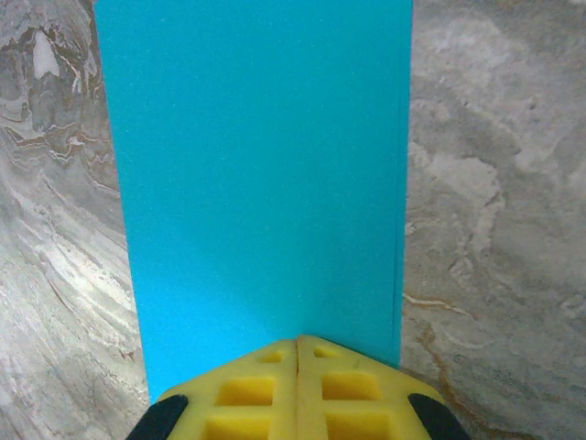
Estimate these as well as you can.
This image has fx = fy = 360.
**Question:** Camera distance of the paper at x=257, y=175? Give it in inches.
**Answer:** 3.6 in

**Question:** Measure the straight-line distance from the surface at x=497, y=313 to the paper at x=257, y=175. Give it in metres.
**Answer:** 0.061 m

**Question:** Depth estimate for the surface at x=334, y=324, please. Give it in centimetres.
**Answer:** 8.7 cm

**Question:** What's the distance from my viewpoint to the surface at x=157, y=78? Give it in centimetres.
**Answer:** 10.6 cm

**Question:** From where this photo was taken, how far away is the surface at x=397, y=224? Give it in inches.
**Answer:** 2.9 in

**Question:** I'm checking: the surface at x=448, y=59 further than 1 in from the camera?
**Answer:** yes

